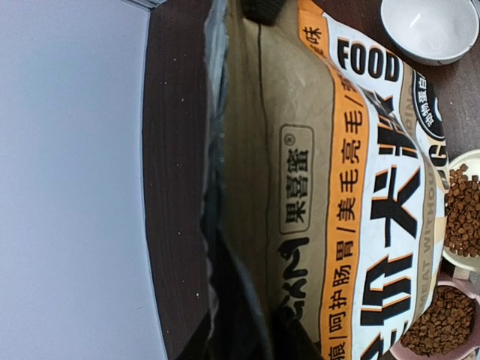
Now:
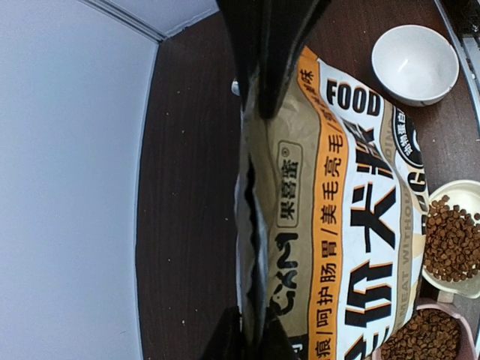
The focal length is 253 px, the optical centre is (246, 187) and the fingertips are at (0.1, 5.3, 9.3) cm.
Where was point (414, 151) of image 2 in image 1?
[435, 121]
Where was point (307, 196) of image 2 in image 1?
[322, 191]
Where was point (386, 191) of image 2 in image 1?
[410, 174]
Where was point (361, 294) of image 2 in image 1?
[379, 291]
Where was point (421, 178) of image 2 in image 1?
[442, 151]
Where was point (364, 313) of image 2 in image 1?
[382, 310]
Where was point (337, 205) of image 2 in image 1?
[357, 197]
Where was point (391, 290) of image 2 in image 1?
[410, 282]
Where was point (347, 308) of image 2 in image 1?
[363, 308]
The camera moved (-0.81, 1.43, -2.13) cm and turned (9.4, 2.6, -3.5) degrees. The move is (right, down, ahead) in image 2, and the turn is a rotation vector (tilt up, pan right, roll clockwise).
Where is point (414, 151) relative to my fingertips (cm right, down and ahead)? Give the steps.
Match in image 1: (435, 121)
Lens distortion: too large to triangulate
Depth by eye ≈ 16.7 cm
Right of the camera ≈ 13.2 cm
Down from the camera ≈ -2.9 cm
From the fingertips = (right, down, depth) − fingertips = (13.2, -2.9, 16.7) − (0.1, 5.3, 9.3) = (13.1, -8.2, 7.4) cm
Would the fingertips close on that exact spot? no
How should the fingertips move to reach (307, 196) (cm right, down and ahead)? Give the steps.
Match in image 1: (322, 191)
Lens distortion: small
Corrected for the turn = (322, 191) rotated by (-9.4, -2.6, 3.5) degrees = (309, 237)
Parallax in y = 237 − 196 = 41 px
Pixels from centre = 237 − 187 = 50 px
Depth = (focal length × move down − pixels from centre × move ahead) / parallax = (253 × 1.43 − 50 × (-2.13)) / 41 = (361.79 − (-106.5)) / 41 = 468.29 / 41 = 11.4 cm
Right of the camera = (x − centre x) × depth / focal length = (307 − 246) × 11.4 / 253 = 2.7 cm
Down from the camera = (y − centre y) × depth / focal length = (196 − 187) × 11.4 / 253 = 0.4 cm
From the fingertips = (right, down, depth) − fingertips = (2.7, 0.4, 11.4) − (0.1, 5.3, 9.3) = (2.6, -4.9, 2.1) cm
Would the fingertips close on that exact spot? no
